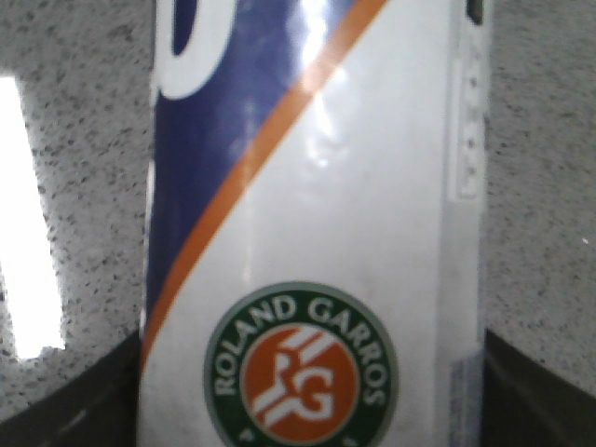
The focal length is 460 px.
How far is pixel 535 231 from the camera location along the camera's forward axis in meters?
0.234

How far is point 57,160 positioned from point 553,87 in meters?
0.245

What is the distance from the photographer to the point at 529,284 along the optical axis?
22.9 centimetres

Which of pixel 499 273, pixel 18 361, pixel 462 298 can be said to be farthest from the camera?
pixel 499 273

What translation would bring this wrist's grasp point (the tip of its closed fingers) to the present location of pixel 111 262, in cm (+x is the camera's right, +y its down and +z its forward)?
(-7.1, -1.4, 5.3)

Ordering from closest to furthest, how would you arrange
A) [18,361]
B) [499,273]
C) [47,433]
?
[47,433], [18,361], [499,273]

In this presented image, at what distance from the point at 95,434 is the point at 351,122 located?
63 mm

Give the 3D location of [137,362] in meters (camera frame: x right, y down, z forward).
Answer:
(-0.029, 0.028, 0.086)

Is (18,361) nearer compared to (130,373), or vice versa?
(130,373)

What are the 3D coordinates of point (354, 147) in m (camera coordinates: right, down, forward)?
(0.010, -0.011, 0.076)

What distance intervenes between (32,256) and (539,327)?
0.744ft

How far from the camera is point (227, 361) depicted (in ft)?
0.259

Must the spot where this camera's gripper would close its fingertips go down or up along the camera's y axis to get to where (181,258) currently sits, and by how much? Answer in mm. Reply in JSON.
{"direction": "up", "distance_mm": 24}

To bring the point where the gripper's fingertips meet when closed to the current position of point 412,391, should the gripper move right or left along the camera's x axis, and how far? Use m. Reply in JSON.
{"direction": "right", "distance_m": 0.017}

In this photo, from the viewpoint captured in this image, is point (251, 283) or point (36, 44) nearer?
point (251, 283)

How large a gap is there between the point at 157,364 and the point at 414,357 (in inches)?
1.84

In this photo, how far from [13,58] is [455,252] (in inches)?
6.64

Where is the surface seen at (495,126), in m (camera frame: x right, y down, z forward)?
(0.102, -0.044, 0.234)

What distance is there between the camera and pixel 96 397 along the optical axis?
0.248ft

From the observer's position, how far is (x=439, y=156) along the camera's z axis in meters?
0.079

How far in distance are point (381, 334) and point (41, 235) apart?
13.5cm

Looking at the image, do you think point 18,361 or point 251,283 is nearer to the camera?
point 251,283

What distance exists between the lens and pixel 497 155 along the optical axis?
0.233m

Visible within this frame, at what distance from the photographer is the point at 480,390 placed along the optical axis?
8.2cm

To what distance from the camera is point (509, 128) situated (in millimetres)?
237

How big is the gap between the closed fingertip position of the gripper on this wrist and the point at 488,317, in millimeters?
138

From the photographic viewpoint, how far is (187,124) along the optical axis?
8.0 centimetres
